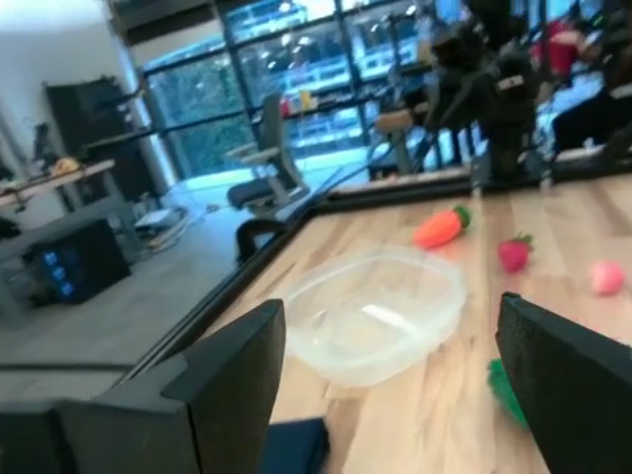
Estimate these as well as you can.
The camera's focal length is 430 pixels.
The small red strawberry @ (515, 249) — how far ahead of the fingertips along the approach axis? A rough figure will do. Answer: 0.34 m.
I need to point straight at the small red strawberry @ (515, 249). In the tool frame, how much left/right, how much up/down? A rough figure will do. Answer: Right: 0.17 m and down: 0.11 m.
